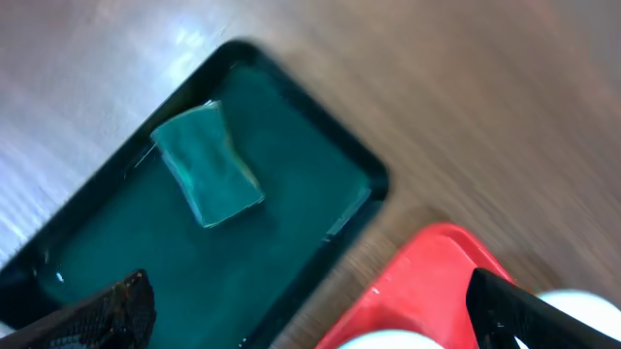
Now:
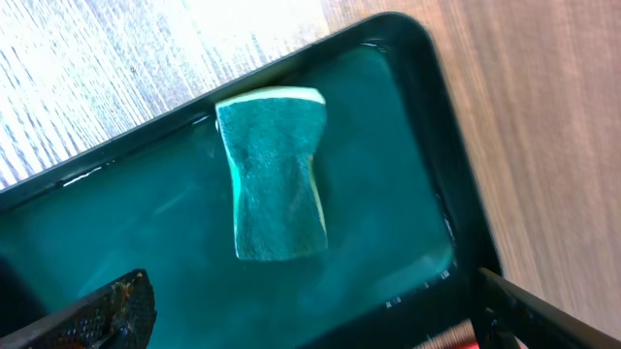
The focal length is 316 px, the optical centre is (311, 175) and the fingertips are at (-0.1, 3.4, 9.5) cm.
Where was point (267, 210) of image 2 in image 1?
[211, 185]
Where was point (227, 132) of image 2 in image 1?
[164, 145]
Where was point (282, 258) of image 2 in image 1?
[236, 212]
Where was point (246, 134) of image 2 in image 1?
[176, 141]
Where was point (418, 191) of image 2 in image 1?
[317, 141]
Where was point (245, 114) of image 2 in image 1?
[170, 131]
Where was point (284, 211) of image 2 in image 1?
[223, 182]
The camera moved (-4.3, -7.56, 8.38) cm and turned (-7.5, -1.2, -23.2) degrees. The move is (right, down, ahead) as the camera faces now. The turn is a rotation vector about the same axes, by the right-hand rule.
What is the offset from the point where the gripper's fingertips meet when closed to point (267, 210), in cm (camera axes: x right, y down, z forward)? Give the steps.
Match in image 1: (211, 185)
Lens distortion: small
With the camera's turn undone = (211, 185) rotated by (7.5, 1.2, 23.2) degrees = (229, 105)
Shift in y = 105 - 210 = -105 px
Pixels from centre = 105 - 175 = -70 px
Depth = (focal length × move down - pixels from centre × move ahead) / shift = (316 × (-7.56) - (-70) × 8.38) / (-105) = (-2388.96 - (-586.6)) / (-105) = -1802.36 / (-105) = 17.2 cm
Right of the camera = (x - centre x) × depth / focal length = (267 - 311) × 17.2 / 316 = -2.4 cm
Down from the camera = (y - centre y) × depth / focal length = (210 - 175) × 17.2 / 316 = 1.9 cm
Offset = (right, down, depth) - fingertips = (-2.4, 1.9, 17.2) - (-0.1, 3.4, 9.5) = (-2.3, -1.5, 7.7) cm
Between the fingers? no
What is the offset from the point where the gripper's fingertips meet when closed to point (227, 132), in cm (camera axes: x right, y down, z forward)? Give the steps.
Match in image 1: (164, 145)
Lens distortion: small
With the camera's turn undone = (164, 145) rotated by (7.5, 1.2, 23.2) degrees = (200, 48)
Shift in y = 48 - 132 = -84 px
Pixels from centre = 48 - 175 = -127 px
Depth = (focal length × move down - pixels from centre × move ahead) / shift = (316 × (-7.56) - (-127) × 8.38) / (-84) = (-2388.96 - (-1064.26)) / (-84) = -1324.7 / (-84) = 15.8 cm
Right of the camera = (x - centre x) × depth / focal length = (227 - 311) × 15.8 / 316 = -4.2 cm
Down from the camera = (y - centre y) × depth / focal length = (132 - 175) × 15.8 / 316 = -2.1 cm
Offset = (right, down, depth) - fingertips = (-4.2, -2.1, 15.8) - (-0.1, 3.4, 9.5) = (-4.1, -5.5, 6.3) cm
Between the fingers? no
